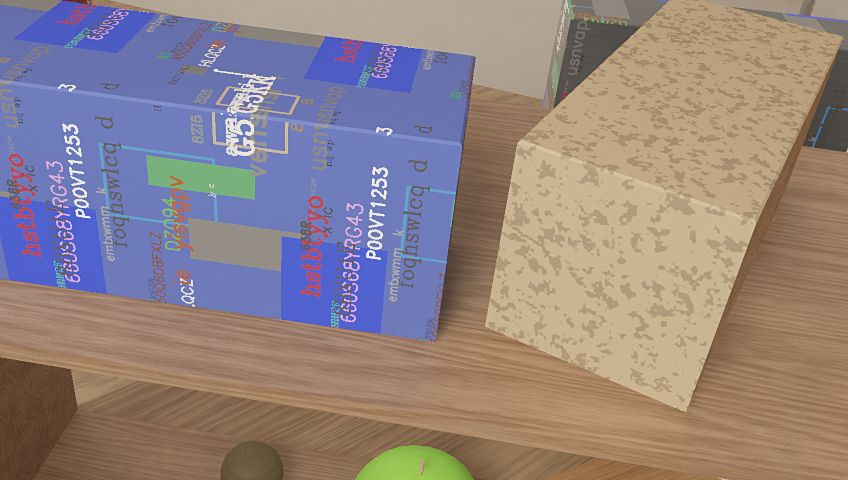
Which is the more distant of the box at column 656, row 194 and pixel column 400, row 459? Pixel column 400, row 459 is deeper.
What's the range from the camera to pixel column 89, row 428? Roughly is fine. Roughly 62 cm from the viewpoint.
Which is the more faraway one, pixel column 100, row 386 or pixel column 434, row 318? Pixel column 100, row 386, it's more distant.
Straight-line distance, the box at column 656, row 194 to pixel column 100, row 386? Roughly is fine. Just about 164 cm.
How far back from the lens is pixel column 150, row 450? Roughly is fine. Depth: 61 cm.
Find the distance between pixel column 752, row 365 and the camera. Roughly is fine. That's 31 cm.
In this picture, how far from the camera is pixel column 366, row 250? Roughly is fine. Close to 28 cm.
